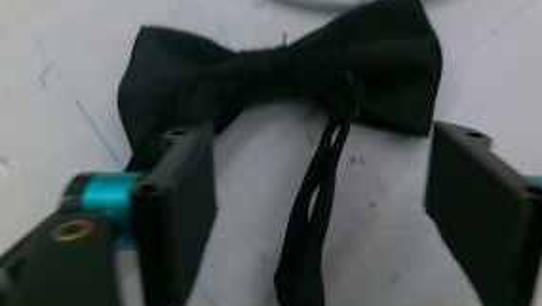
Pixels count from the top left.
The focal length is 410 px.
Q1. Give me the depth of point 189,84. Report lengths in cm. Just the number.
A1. 12.7

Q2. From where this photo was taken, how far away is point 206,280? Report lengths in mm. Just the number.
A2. 127

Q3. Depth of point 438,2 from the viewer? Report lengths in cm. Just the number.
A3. 13.8

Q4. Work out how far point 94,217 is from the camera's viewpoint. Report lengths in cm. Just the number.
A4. 6.9

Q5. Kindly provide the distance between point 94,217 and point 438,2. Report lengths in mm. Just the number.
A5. 128

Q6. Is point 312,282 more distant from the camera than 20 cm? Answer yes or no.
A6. no

